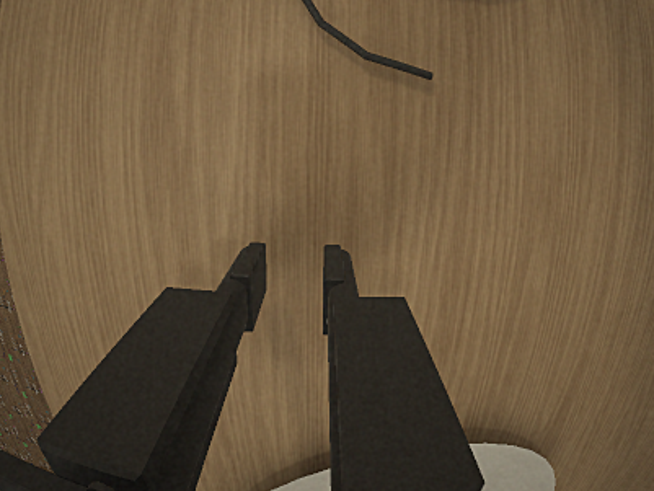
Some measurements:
Which is nearer in depth, the point at (646, 139) or the point at (35, 74)? The point at (35, 74).
Quick one: depth of the point at (631, 464) in meters? 0.252 m.
The point at (325, 346) is how far from the camera in meters? 0.181 m.
Find the distance between the point at (279, 467) and the camera. Measure in meters. 0.207 m.
